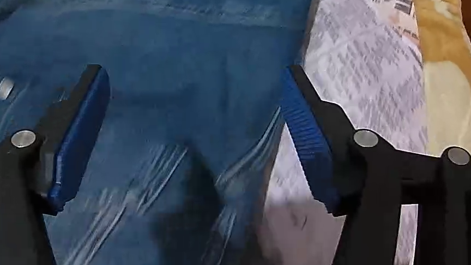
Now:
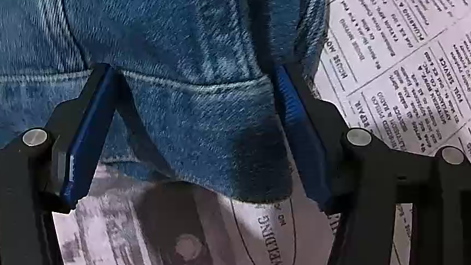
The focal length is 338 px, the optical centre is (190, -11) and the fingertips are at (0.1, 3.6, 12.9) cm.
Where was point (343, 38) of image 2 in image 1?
[327, 79]
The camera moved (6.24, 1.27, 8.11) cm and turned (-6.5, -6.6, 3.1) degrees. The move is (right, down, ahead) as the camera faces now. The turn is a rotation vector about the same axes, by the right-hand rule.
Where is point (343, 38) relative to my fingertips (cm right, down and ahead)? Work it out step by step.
In image 1: (327, 79)
Lens distortion: too large to triangulate
Depth: about 15.0 cm
Right of the camera: about 7.4 cm
Down from the camera: about 2.4 cm
From the fingertips = (right, down, depth) - fingertips = (7.4, 2.4, 15.0) - (0.1, 3.6, 12.9) = (7.3, -1.2, 2.1) cm
Would the fingertips close on that exact spot? no
